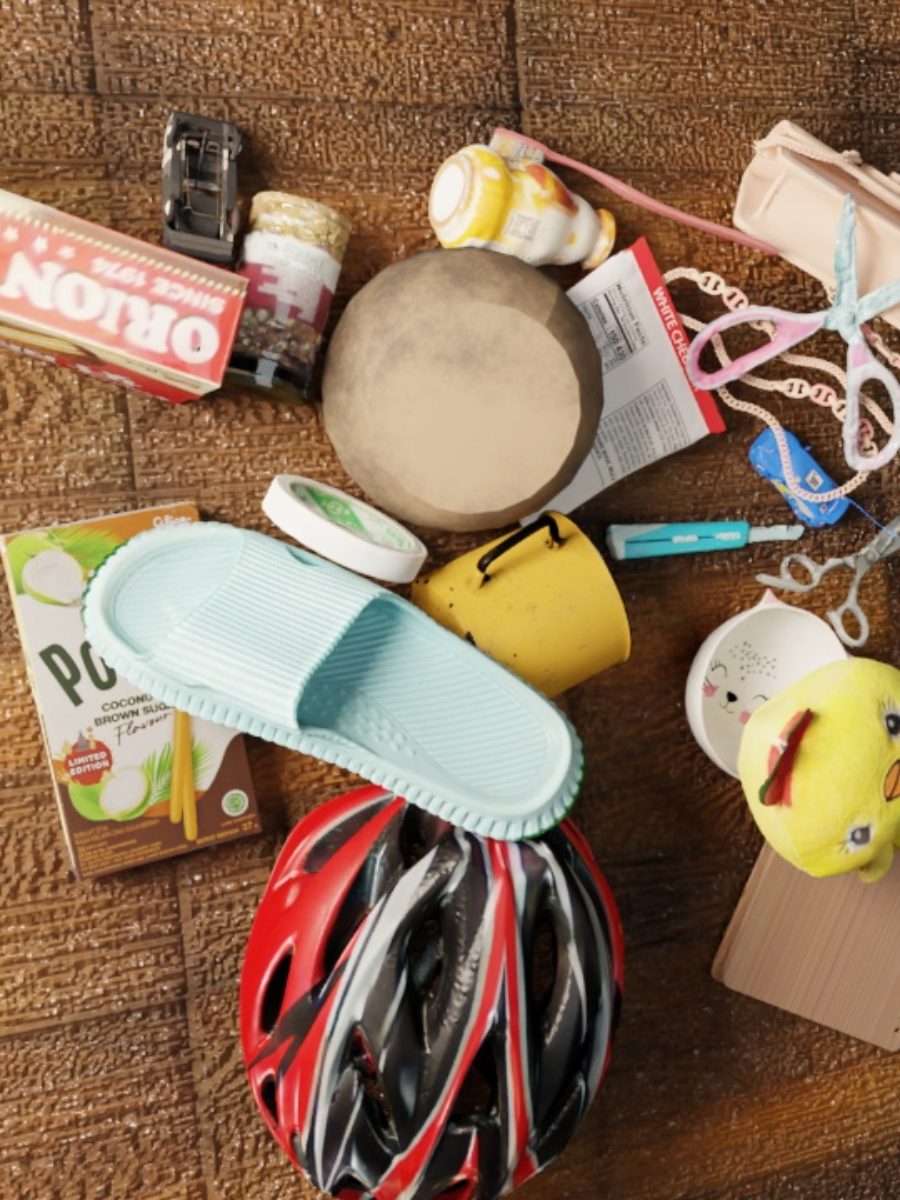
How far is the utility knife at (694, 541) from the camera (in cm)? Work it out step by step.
Opposite edges: (607, 543), (801, 536)
True size across the view ≈ 12.5 cm
Apparent size = √((801 − 607)² + (543 − 536)²) = 194 px
Focal length ≈ 1530 px
Depth = focal length × true size / apparent size = 1530 × 12.5 / 194 = 98.6 cm
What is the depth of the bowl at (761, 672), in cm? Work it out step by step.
Opposite edges: (821, 618), (701, 749)
True size across the view ≈ 11.4 cm
Apparent size = √((821 − 701)² + (749 − 618)²) = 178 px
Depth = focal length × true size / apparent size = 1530 × 11.4 / 178 = 98.0 cm
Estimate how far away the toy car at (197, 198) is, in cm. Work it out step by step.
Opposite edges: (205, 117), (198, 259)
True size across the view ≈ 7.7 cm
Apparent size = √((205 − 198)² + (259 − 117)²) = 142 px
Depth = focal length × true size / apparent size = 1530 × 7.7 / 142 = 83.0 cm
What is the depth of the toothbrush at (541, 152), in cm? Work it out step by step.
Opposite edges: (491, 134), (777, 256)
True size across the view ≈ 18.4 cm
Apparent size = √((777 − 491)² + (256 − 134)²) = 311 px
Depth = focal length × true size / apparent size = 1530 × 18.4 / 311 = 90.5 cm
